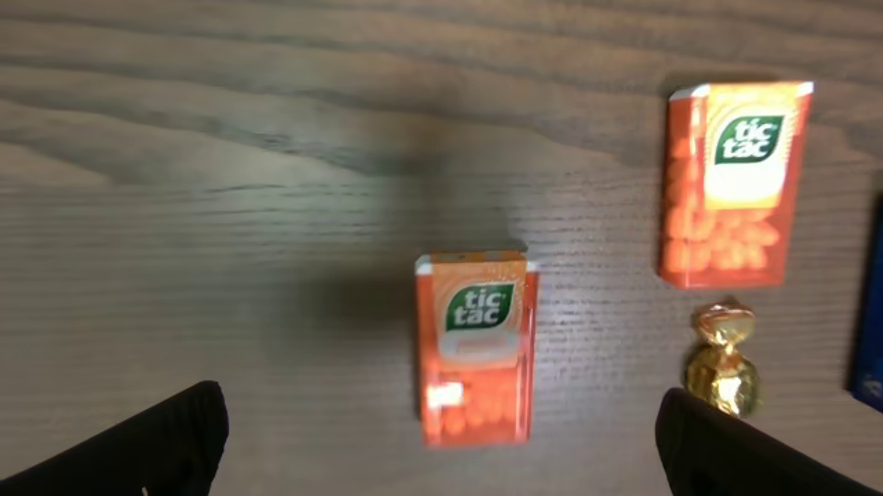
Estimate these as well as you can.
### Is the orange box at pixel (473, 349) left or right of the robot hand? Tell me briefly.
The orange box at pixel (473, 349) is positioned to the gripper's right.

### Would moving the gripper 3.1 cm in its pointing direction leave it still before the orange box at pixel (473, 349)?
yes

